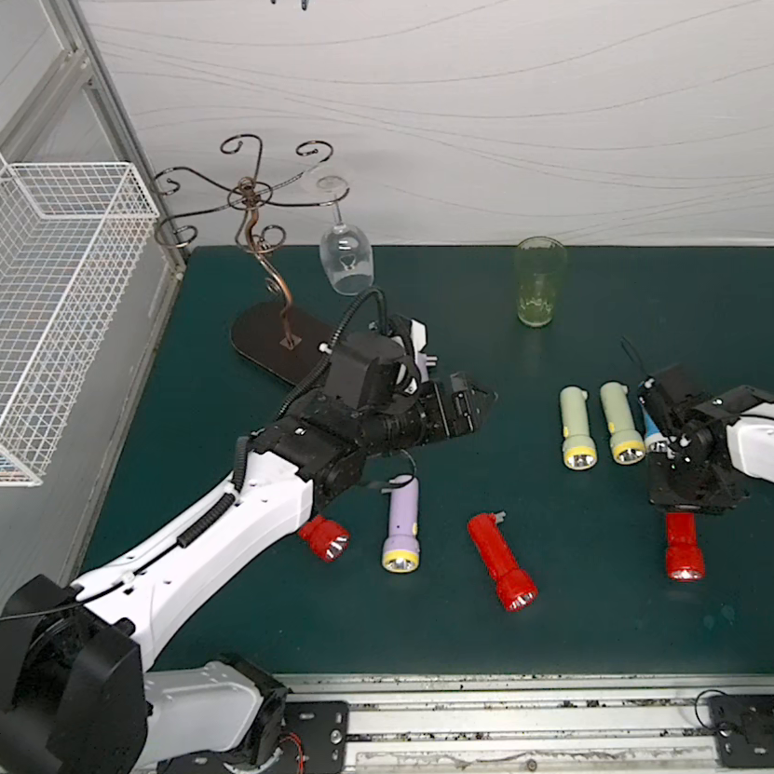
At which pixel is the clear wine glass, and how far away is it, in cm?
(348, 251), 91.5 cm
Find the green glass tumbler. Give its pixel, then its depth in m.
(540, 262), 1.070 m
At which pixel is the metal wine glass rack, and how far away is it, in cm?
(249, 196), 85.9 cm
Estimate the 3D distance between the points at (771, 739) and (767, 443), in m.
0.379
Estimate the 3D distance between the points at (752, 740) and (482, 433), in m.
0.453
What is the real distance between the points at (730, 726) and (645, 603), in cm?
15.3
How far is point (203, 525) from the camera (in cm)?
48.9
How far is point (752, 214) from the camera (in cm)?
121.3
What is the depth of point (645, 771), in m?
0.738
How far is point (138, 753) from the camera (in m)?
0.458
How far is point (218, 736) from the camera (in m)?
0.604
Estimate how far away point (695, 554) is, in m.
0.845
